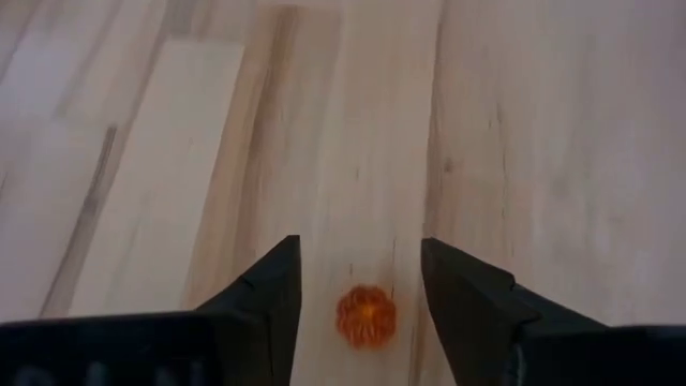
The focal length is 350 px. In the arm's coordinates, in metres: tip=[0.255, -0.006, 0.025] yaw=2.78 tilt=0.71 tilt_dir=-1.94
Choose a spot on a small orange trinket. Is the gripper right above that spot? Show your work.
Small orange trinket: at (367, 314)
Going straight down, the gripper lands at: (370, 272)
Gap right in the image ~ -0.003 m
Gap up in the image ~ -0.016 m
Image right, in the arm's axes = (cos(yaw), sin(yaw)) = (cos(2.78), sin(2.78)) = (-0.935, 0.354)
Image up, in the arm's axes = (-sin(yaw), cos(yaw)) = (-0.354, -0.935)
Move = gap right * image right + gap up * image up = -0.003 * (-0.935, 0.354) + (-0.016) * (-0.354, -0.935) = (0.008, 0.014) m
Goal = tip + move = (0.255, -0.006) + (0.008, 0.014) = (0.263, 0.008) m
Distance to move = sqrt(0.008**2 + 0.014**2) = 0.016 m
Lined up (within 0.02 m)? 0.016 < 0.02, so yes
